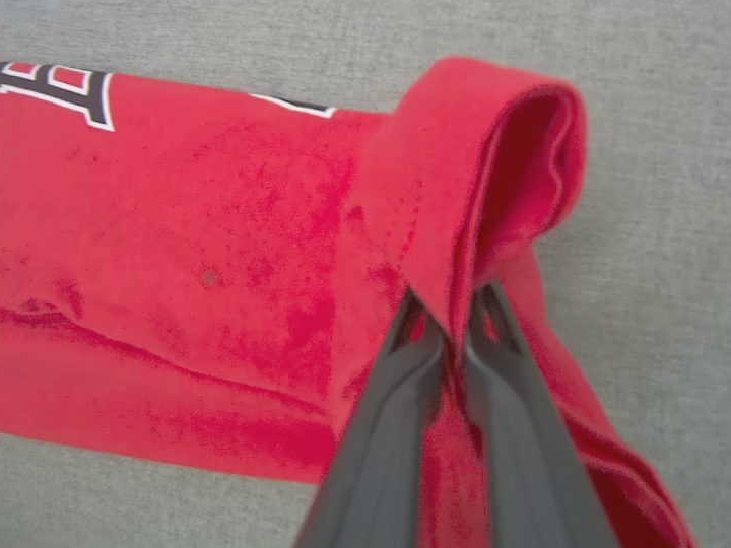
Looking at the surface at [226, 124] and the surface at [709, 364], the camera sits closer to the surface at [709, 364].
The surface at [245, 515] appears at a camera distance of 187 mm.
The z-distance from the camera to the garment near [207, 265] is 180 mm.
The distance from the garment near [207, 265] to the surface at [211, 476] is 76 mm.
